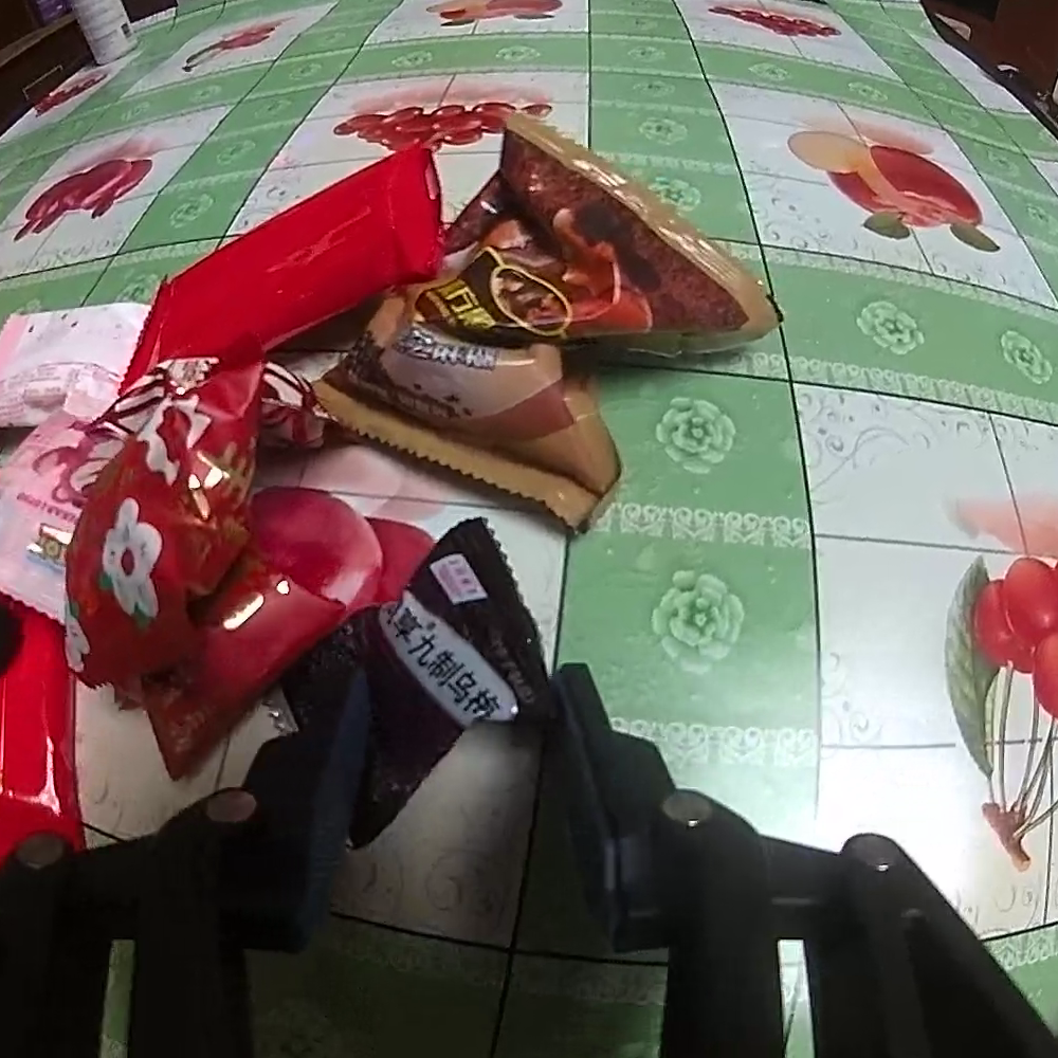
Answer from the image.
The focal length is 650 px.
> If the camera had to face the long red packet near 307,266 squarely, which way would it rotate, left or right?
left
> Facing the same way as the lens, would the long red packet near 307,266 be off to your left or right?
left
